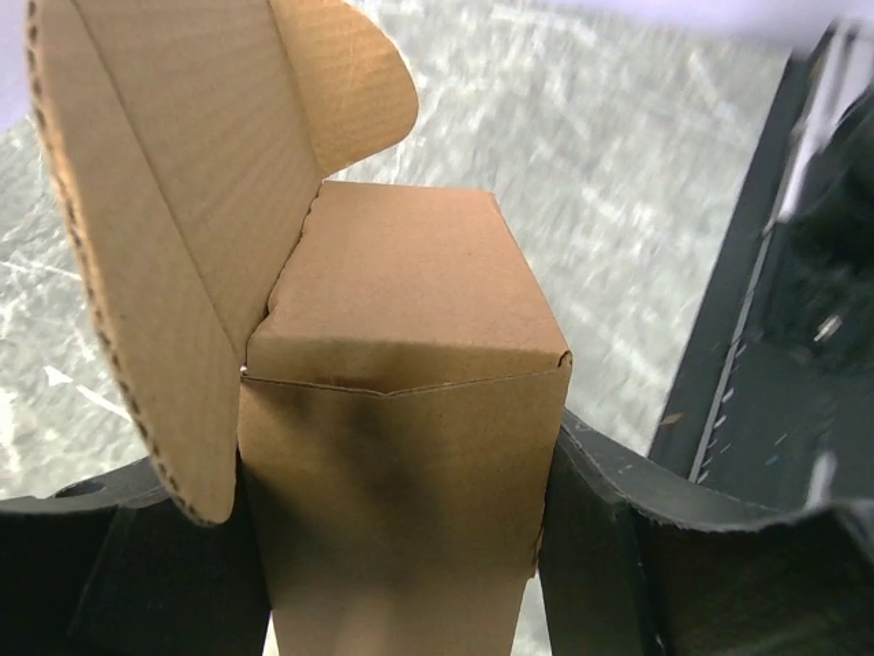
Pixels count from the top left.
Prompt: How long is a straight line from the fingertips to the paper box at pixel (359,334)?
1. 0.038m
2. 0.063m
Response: 2. 0.063m

